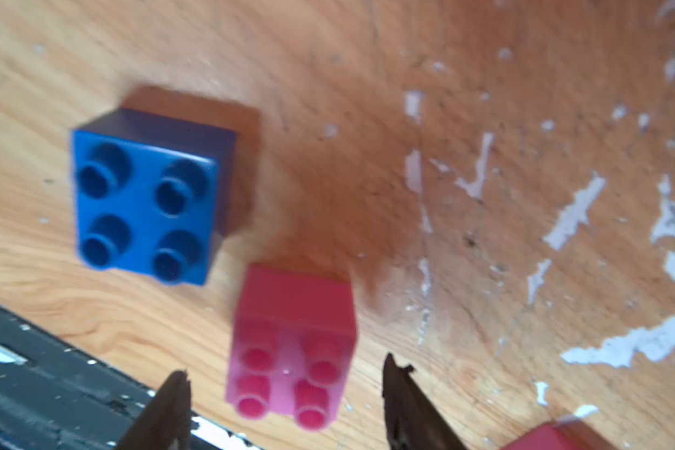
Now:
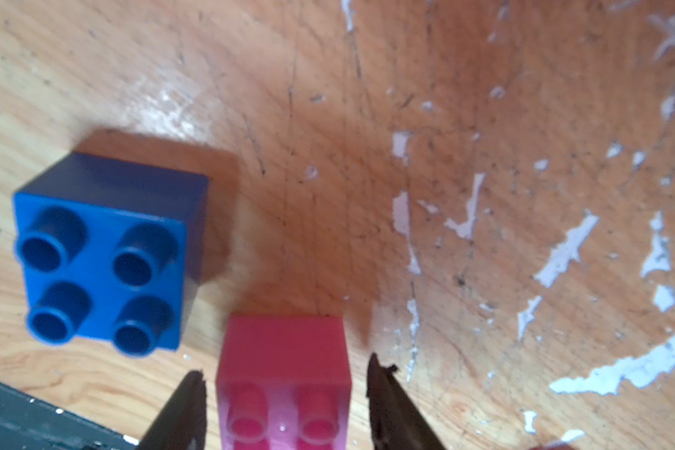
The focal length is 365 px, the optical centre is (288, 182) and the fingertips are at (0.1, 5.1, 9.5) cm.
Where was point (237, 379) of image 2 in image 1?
[253, 315]
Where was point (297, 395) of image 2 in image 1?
[304, 342]
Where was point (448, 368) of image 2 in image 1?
[459, 332]
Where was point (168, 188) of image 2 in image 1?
[202, 136]
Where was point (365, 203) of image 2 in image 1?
[380, 160]
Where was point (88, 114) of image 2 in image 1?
[134, 72]
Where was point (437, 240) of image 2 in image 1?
[448, 199]
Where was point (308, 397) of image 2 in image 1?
[315, 344]
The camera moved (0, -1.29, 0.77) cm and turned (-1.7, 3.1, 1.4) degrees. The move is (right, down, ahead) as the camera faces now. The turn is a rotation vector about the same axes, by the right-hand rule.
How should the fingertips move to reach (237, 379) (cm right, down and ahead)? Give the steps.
Same point in image 1: (253, 315)
Lens distortion: small
With the camera's turn undone = (253, 315) rotated by (1.7, -3.1, -1.4) degrees = (237, 305)
Parallax in y = 305 − 379 = -74 px
Pixels from centre = 305 − 182 = 123 px
Depth = (focal length × move down − pixels from centre × move ahead) / parallax = (365 × (-1.29) − 123 × 0.77) / (-74) = (-470.85 − 94.71) / (-74) = -565.56 / (-74) = 7.6 cm
Right of the camera ≈ -1.1 cm
Down from the camera ≈ 3.8 cm
Offset = (right, down, depth) − fingertips = (-1.1, 3.8, 7.6) − (0.1, 5.1, 9.5) = (-1.2, -1.3, -1.9) cm
Between the fingers? no
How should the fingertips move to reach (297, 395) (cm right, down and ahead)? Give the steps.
Same point in image 1: (304, 342)
Lens distortion: small
With the camera's turn undone = (304, 342) rotated by (1.7, -3.1, -1.4) degrees = (288, 329)
Parallax in y = 329 − 395 = -66 px
Pixels from centre = 329 − 182 = 147 px
Depth = (focal length × move down − pixels from centre × move ahead) / parallax = (365 × (-1.29) − 147 × 0.77) / (-66) = (-470.85 − 113.19) / (-66) = -584.04 / (-66) = 8.8 cm
Right of the camera ≈ 0.2 cm
Down from the camera ≈ 4.8 cm
Offset = (right, down, depth) − fingertips = (0.2, 4.8, 8.8) − (0.1, 5.1, 9.5) = (0.1, -0.3, -0.7) cm
Between the fingers? yes
